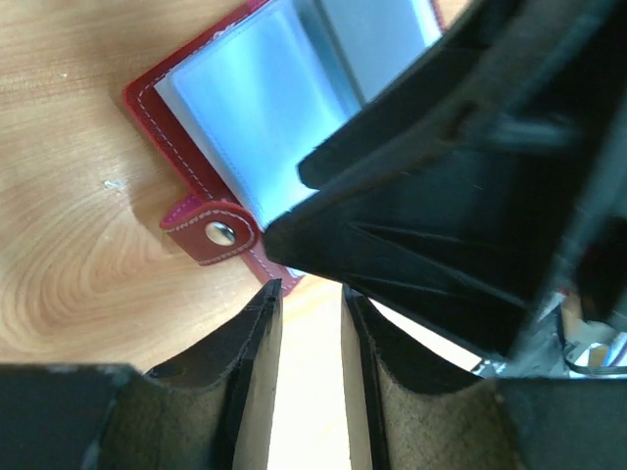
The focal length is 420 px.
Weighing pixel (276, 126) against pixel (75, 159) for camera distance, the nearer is pixel (75, 159).
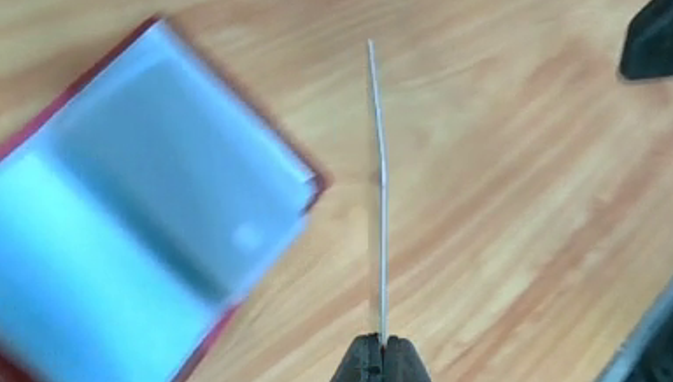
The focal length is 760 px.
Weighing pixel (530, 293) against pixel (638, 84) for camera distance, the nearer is pixel (530, 293).
